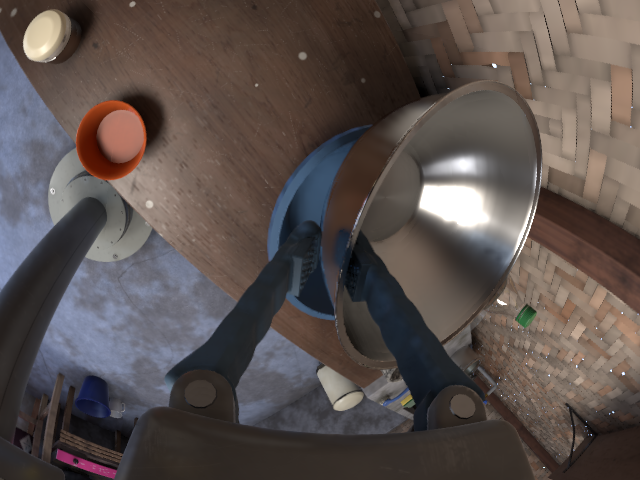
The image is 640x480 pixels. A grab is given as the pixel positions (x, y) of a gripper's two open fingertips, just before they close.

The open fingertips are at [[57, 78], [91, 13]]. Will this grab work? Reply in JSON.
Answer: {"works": false, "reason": "slips"}

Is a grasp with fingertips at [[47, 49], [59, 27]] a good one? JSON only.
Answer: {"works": false, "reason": "too_narrow"}

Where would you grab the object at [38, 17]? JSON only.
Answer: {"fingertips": [[38, 71], [71, 6]]}

